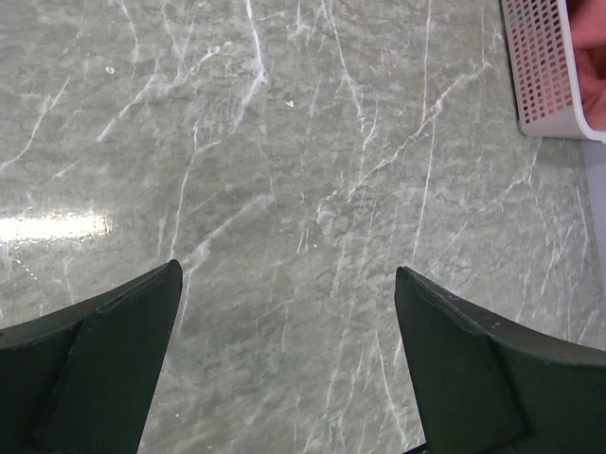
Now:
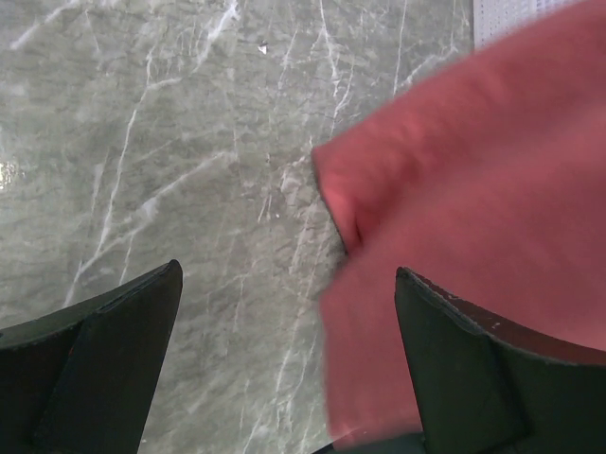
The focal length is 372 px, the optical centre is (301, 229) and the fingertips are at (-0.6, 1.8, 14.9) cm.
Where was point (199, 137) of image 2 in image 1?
[240, 186]
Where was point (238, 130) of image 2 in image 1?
[273, 175]
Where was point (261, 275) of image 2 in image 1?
[304, 300]
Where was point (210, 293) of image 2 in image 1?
[258, 318]
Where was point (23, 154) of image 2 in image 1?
[107, 217]
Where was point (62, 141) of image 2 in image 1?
[134, 204]
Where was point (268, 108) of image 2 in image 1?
[299, 152]
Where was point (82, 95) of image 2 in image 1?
[147, 166]
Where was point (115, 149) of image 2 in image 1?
[173, 205]
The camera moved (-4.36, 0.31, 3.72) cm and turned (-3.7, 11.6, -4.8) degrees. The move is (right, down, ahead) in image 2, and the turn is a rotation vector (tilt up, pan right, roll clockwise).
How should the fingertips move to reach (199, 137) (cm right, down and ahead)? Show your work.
Match in image 1: (240, 186)
Lens distortion: small
With the camera's turn undone = (240, 186) rotated by (3.7, -11.6, 4.8) degrees = (163, 150)
Shift in x = 163 - 199 = -36 px
Pixels from centre = 163 - 301 = -138 px
Depth = (focal length × move right - pixels from centre × move ahead) / shift = (372 × (-4.36) - (-138) × 3.72) / (-36) = (-1621.92 - (-513.36)) / (-36) = -1108.56 / (-36) = 30.8 cm
Right of the camera = (x - centre x) × depth / focal length = (199 - 301) × 30.8 / 372 = -8.4 cm
Down from the camera = (y - centre y) × depth / focal length = (137 - 229) × 30.8 / 372 = -7.6 cm
From the fingertips = (right, down, depth) - fingertips = (-8.4, -7.6, 30.8) - (-0.6, 1.8, 14.9) = (-7.8, -9.4, 15.9) cm
Between the fingers? no
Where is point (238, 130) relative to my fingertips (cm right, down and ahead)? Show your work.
Match in image 1: (273, 175)
Lens distortion: small
With the camera's turn undone = (273, 175) rotated by (3.7, -11.6, 4.8) degrees = (200, 142)
Shift in x = 200 - 238 = -38 px
Pixels from centre = 200 - 301 = -101 px
Depth = (focal length × move right - pixels from centre × move ahead) / shift = (372 × (-4.36) - (-101) × 3.72) / (-38) = (-1621.92 - (-375.72)) / (-38) = -1246.2 / (-38) = 32.8 cm
Right of the camera = (x - centre x) × depth / focal length = (238 - 301) × 32.8 / 372 = -5.6 cm
Down from the camera = (y - centre y) × depth / focal length = (130 - 229) × 32.8 / 372 = -8.7 cm
From the fingertips = (right, down, depth) - fingertips = (-5.6, -8.7, 32.8) - (-0.6, 1.8, 14.9) = (-5.0, -10.5, 17.9) cm
Between the fingers? no
